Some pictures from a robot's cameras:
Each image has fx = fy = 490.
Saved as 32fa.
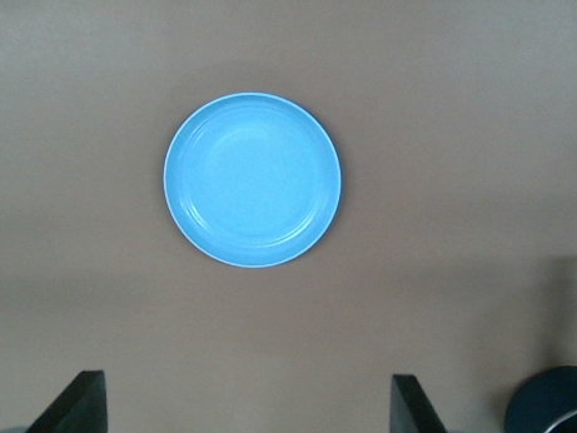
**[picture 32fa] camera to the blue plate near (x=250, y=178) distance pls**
Around 56.2 centimetres.

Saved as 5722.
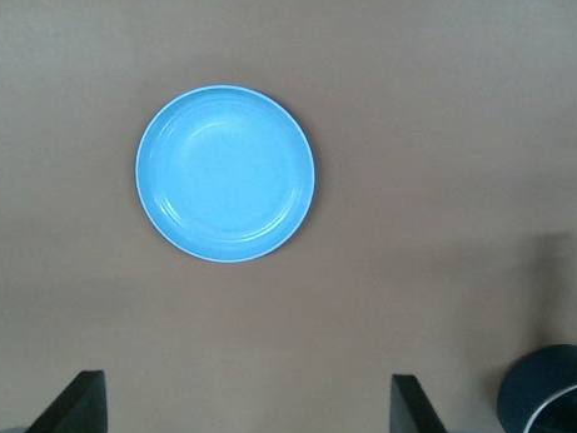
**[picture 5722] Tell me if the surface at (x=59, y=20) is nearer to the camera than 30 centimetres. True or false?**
False.

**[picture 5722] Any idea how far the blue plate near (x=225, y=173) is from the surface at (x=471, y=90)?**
Around 28.9 centimetres.

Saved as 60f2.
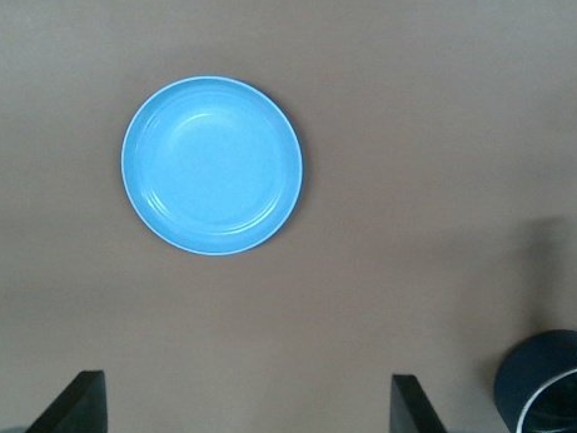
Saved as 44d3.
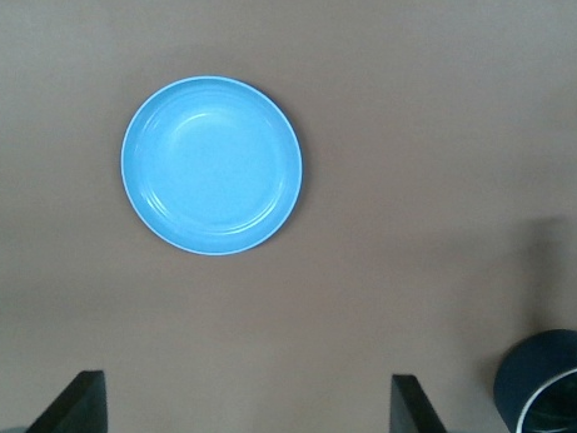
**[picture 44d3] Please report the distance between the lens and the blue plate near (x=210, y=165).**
Around 54.9 centimetres.

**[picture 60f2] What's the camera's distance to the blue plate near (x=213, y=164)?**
Around 54.9 centimetres.

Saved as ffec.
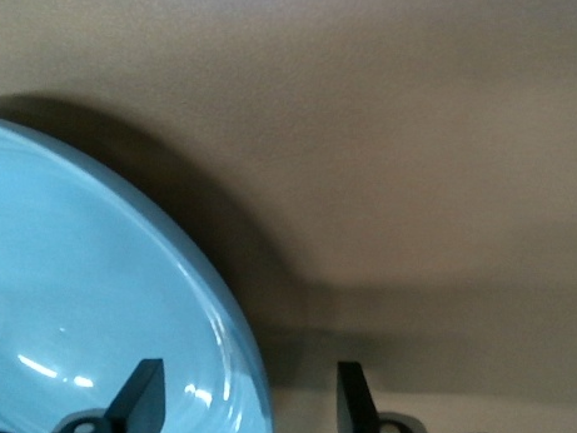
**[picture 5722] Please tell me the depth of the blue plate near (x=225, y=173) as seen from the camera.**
Around 55.6 centimetres.

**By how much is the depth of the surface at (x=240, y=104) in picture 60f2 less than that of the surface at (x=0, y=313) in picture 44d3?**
8.6 centimetres.

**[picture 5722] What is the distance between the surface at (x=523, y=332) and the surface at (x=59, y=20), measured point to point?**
Around 66.0 centimetres.

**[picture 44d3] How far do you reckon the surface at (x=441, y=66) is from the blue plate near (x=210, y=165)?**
Around 27.5 centimetres.

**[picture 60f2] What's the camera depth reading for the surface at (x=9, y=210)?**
Around 57.4 centimetres.

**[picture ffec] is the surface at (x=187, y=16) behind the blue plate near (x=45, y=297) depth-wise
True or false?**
False.

